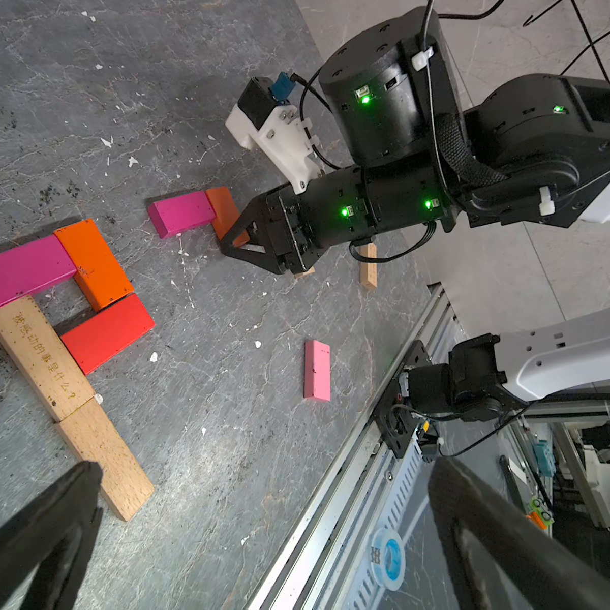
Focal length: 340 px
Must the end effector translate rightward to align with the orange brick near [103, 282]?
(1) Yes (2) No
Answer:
(2)
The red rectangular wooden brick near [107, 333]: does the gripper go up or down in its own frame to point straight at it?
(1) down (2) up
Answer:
(1)
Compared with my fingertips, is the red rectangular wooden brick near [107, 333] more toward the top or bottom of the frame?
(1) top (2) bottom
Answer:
(1)
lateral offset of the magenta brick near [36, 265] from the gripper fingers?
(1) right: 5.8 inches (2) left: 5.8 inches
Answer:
(2)
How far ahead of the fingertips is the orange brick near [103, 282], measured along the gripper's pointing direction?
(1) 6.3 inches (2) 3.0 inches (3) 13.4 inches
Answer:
(1)
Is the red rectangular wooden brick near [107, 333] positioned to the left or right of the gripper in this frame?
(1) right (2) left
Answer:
(2)
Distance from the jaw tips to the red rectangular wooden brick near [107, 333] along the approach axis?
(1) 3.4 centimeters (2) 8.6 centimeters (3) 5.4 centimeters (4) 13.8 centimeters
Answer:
(4)
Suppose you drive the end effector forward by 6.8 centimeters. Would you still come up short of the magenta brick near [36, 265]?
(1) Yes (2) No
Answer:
(1)
